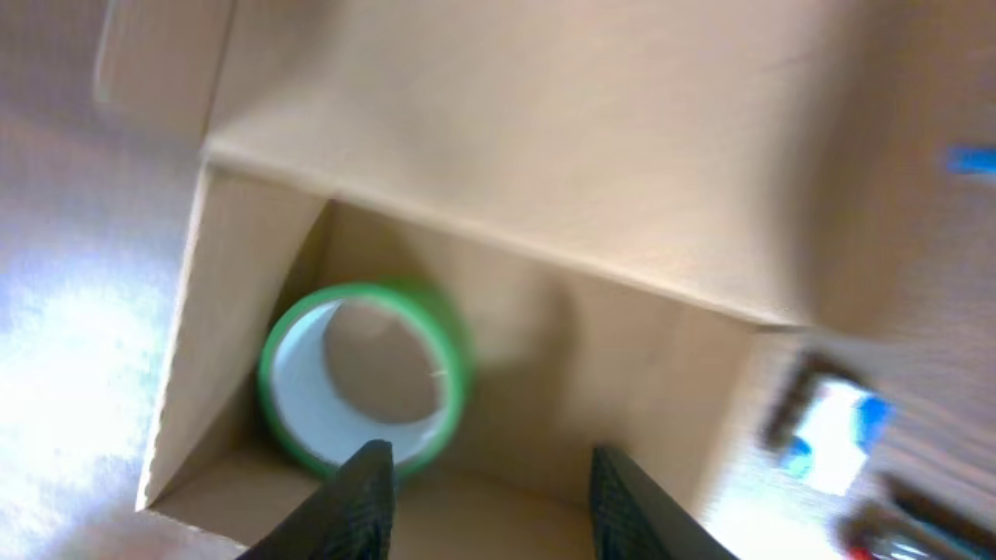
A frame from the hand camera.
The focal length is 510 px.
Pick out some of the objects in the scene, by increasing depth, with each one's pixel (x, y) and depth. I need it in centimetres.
- blue plastic object: [962, 159]; 23.1 cm
- blue and white packet: [830, 445]; 23.9 cm
- green tape roll: [304, 409]; 24.3 cm
- cardboard box: [570, 363]; 26.2 cm

